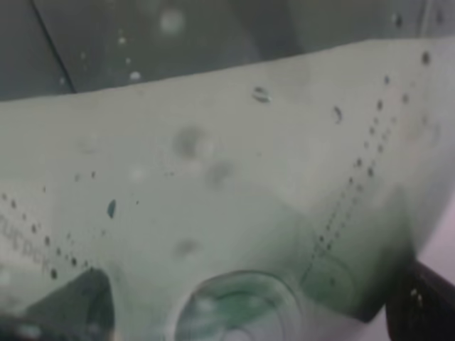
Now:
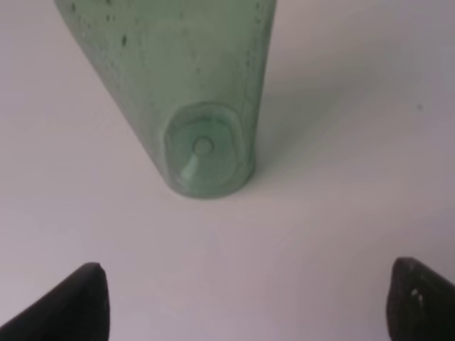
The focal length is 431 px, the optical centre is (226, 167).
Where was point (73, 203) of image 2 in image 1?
out of view
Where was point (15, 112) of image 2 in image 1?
out of view
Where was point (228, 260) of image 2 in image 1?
out of view
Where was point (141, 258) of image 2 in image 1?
out of view
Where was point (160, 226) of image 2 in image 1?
out of view
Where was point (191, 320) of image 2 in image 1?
out of view
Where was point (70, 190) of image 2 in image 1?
out of view
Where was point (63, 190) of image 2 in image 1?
out of view
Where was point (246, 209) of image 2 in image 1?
out of view
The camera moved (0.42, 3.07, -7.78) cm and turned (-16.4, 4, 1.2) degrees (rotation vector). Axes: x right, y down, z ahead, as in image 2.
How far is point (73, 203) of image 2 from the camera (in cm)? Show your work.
Same point in image 1: out of view, so can't triangulate
Depth by eye ≈ 26.4 cm
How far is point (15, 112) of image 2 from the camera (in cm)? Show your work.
Same point in image 1: out of view, so can't triangulate
Depth by eye ≈ 28.6 cm
